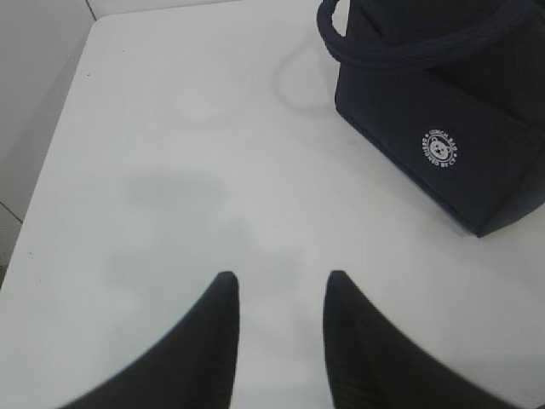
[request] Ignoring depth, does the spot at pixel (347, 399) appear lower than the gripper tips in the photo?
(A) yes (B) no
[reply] (A)
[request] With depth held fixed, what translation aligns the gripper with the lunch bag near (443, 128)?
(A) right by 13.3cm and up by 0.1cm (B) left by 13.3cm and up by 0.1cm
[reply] (A)
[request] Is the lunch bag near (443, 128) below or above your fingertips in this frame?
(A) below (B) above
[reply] (B)
